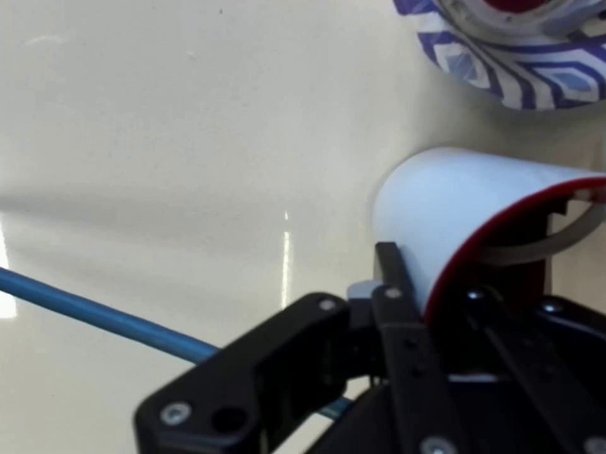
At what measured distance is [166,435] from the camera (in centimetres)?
8.0

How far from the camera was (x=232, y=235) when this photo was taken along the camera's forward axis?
233 millimetres

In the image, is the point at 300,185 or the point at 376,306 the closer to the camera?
the point at 376,306

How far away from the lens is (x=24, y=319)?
0.238 meters

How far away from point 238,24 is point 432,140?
0.105m

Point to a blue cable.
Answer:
(90, 318)

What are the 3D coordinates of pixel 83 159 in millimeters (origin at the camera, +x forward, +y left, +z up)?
(214, 99, 31)

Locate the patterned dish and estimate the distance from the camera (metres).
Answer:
[545,82], 0.187 metres

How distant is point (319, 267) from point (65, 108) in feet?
0.456

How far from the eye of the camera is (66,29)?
19.4 cm

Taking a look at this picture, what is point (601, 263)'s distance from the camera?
0.862 ft

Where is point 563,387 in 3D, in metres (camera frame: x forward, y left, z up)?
(0.083, -0.048, -0.029)

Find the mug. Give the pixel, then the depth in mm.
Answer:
[445,195], 152 mm

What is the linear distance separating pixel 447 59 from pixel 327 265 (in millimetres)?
117

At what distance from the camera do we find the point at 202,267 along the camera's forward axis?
23.7 cm

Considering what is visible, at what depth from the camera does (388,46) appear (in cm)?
20.9

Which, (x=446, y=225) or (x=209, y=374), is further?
(x=446, y=225)

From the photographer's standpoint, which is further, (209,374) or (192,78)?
(192,78)

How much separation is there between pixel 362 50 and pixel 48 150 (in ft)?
0.481

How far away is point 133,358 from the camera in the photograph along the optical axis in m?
0.251
